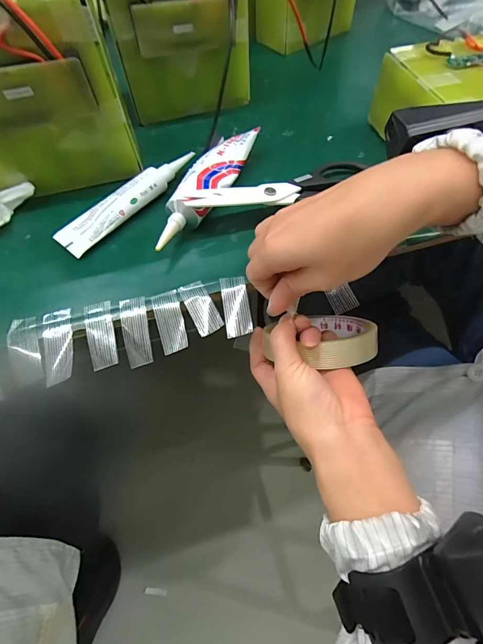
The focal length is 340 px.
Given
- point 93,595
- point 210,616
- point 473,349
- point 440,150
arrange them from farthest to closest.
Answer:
point 210,616 → point 93,595 → point 473,349 → point 440,150

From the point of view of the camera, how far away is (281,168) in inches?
14.30

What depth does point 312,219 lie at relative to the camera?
187 mm

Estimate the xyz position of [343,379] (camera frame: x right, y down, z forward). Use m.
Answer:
(0.074, 0.041, 0.241)

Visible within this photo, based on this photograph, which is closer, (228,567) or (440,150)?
(440,150)

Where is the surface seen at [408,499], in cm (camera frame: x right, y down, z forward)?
(9.7, 10.2, 19.4)

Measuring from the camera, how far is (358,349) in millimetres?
248

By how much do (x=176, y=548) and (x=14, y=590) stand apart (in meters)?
0.510

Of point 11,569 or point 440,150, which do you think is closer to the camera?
point 440,150

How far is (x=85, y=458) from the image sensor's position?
2.708 feet

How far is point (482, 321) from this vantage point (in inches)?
16.51

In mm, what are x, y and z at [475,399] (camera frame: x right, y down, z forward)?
(250, 82, 352)

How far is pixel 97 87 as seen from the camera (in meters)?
0.274

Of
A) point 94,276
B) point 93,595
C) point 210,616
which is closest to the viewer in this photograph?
point 94,276

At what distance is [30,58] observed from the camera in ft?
0.806

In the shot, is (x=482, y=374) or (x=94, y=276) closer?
(x=94, y=276)

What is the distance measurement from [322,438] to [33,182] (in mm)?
343

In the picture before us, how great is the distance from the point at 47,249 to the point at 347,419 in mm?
282

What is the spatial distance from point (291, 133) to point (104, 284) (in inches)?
10.82

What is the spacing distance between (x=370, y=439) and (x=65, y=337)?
224 millimetres

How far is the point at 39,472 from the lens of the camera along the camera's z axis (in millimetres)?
777

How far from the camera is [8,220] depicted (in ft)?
1.040

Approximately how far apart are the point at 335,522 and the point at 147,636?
824 millimetres
